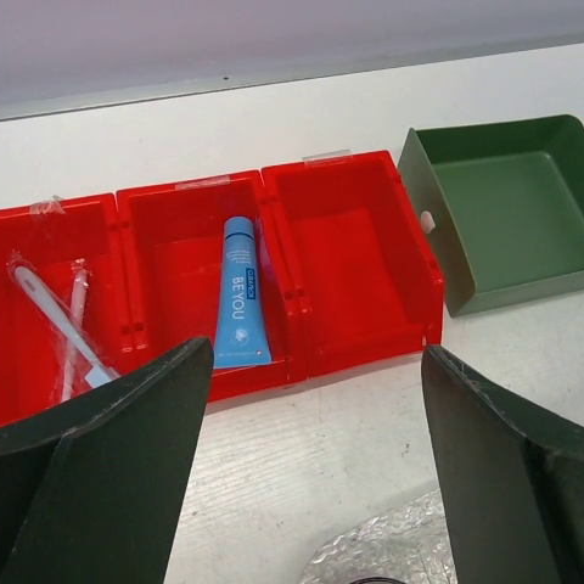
How far is the toothbrush @ (32, 285) in front of your fingers, counting only the direction they point in centimetres? Roughly is fine.
Answer:
That'd be 18 cm.
how far left-right is the toothbrush @ (32, 285) relative to the hand
Report lengths in centimetres. Roughly is fine.
Answer:
25 cm left.
Euclidean distance, fingertips → the blue toothpaste tube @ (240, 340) in centimetres? Roughly is fine.
Answer:
24 cm in a straight line.
